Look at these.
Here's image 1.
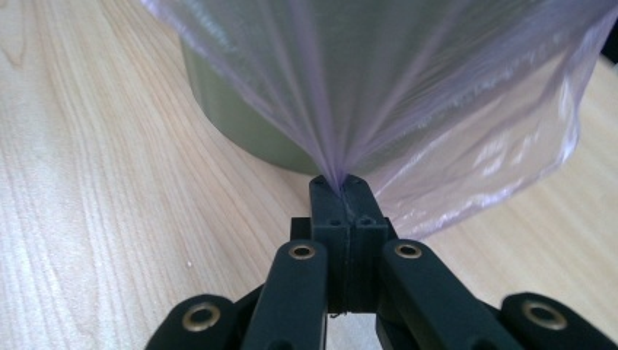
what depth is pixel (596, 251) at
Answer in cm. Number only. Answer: 19
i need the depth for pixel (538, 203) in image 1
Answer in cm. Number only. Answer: 20
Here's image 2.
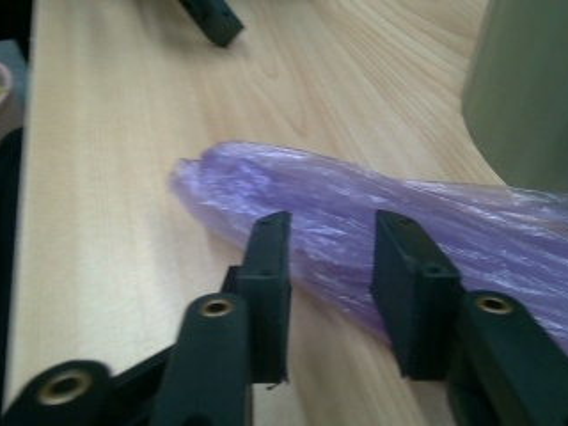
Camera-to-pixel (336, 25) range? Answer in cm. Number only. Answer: 24
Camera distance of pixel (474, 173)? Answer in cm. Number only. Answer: 17
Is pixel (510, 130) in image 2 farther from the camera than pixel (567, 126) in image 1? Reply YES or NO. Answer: NO
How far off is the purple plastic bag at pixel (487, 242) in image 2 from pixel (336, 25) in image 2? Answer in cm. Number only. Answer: 18
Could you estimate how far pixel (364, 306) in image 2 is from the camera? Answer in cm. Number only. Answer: 12
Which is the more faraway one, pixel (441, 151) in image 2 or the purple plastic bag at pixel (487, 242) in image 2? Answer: pixel (441, 151) in image 2
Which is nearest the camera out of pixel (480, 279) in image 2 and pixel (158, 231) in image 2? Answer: pixel (480, 279) in image 2
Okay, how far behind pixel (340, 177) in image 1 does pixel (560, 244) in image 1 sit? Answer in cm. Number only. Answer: 9
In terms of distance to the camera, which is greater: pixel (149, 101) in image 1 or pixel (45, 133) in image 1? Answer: pixel (149, 101) in image 1
